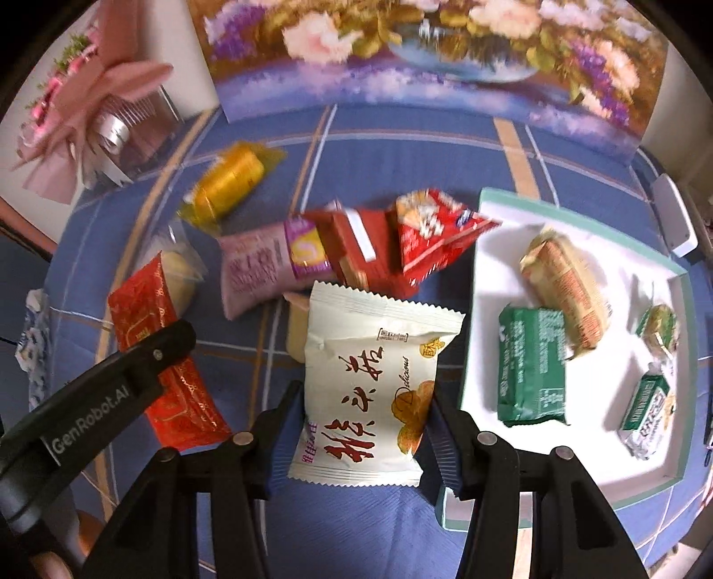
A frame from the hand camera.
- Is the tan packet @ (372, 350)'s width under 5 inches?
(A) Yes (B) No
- A
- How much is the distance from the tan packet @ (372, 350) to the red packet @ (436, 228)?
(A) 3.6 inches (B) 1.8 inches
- A
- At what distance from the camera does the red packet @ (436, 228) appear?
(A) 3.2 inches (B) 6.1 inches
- B
